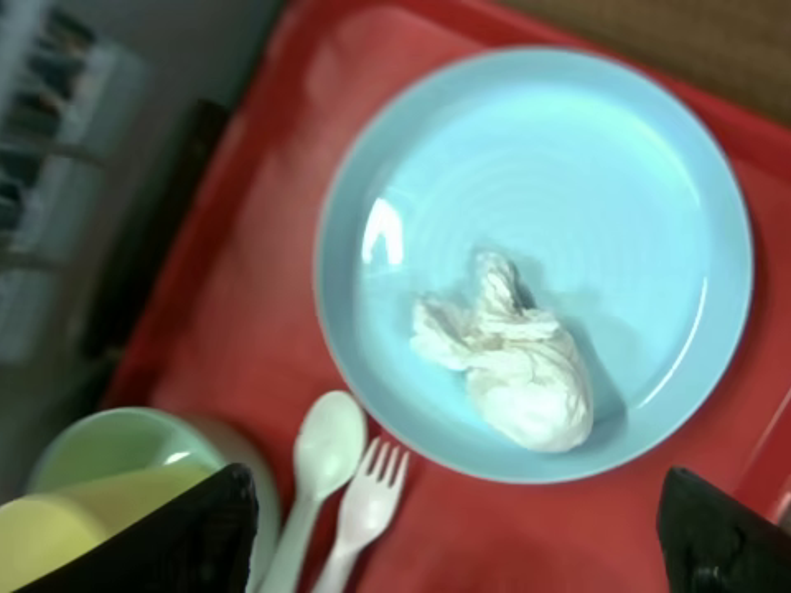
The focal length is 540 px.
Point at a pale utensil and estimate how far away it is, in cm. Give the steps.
Position in the image: (371, 494)
Endpoints: (340, 513), (383, 530)
Size in the image = √((383 - 340)² + (530 - 513)²) = 46 px
Real size ≈ 2.3 cm
Depth = focal length · real size / size in the image = 540 · 2.3 / 46 = 27.0 cm
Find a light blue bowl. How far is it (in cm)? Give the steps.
Position in the image: (536, 158)
Endpoints: (317, 265), (750, 265)
Size in the image = 750 - 317 = 433 px
Real size ≈ 18.4 cm
Depth = focal length · real size / size in the image = 540 · 18.4 / 433 = 22.9 cm
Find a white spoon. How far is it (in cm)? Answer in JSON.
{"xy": [332, 438], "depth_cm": 25.7}
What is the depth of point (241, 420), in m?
0.276
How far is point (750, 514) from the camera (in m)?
0.074
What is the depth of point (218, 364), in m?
0.279
